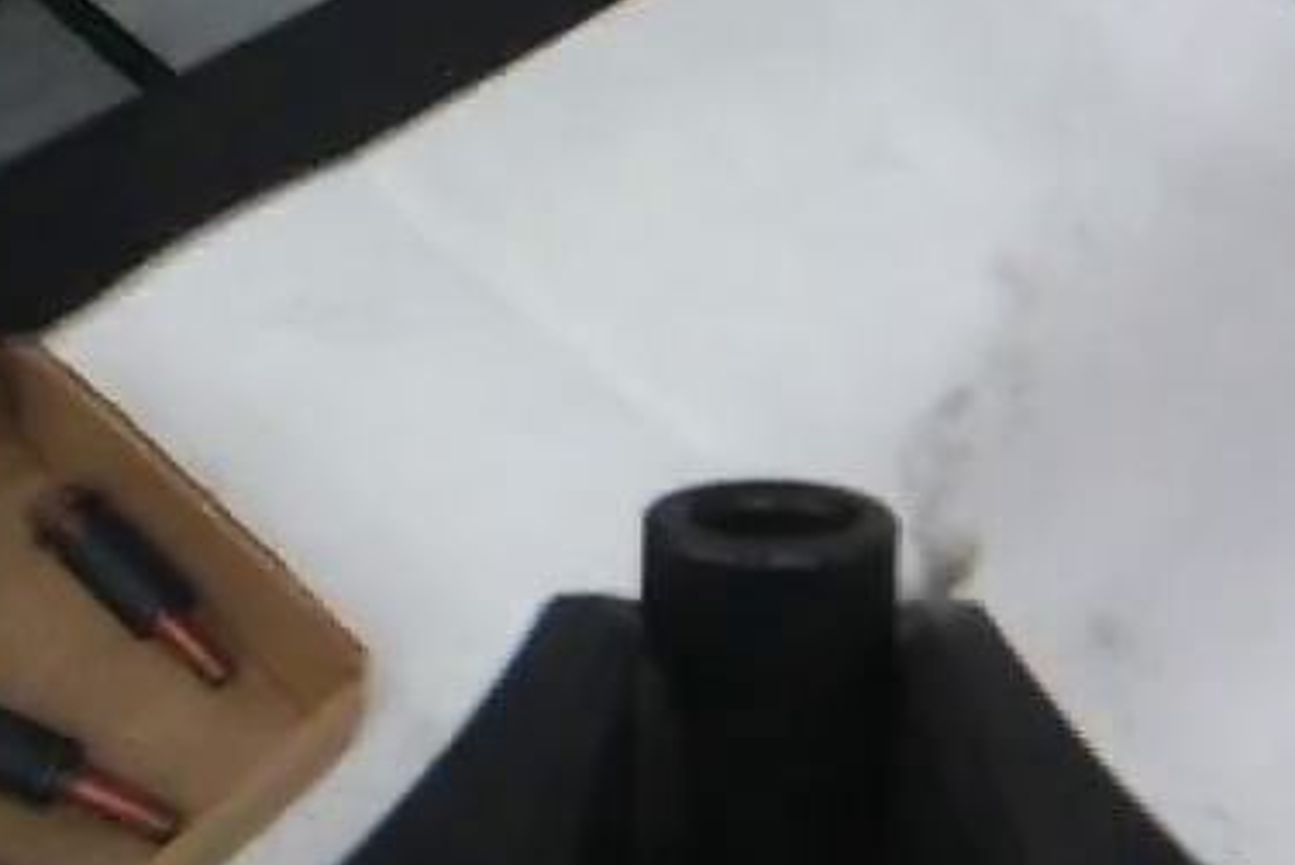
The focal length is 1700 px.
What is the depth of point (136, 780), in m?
0.44
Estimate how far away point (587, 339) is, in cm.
58.1
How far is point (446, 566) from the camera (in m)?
0.51
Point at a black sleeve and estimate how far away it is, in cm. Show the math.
Position in the image: (766, 794)
Endpoints: (643, 758), (891, 760)
Size in the image = √((891 - 643)² + (760 - 758)²) = 248 px
True size ≈ 1.6 cm
Distance = focal length × true size / size in the image = 1700 × 1.6 / 248 = 11.0 cm
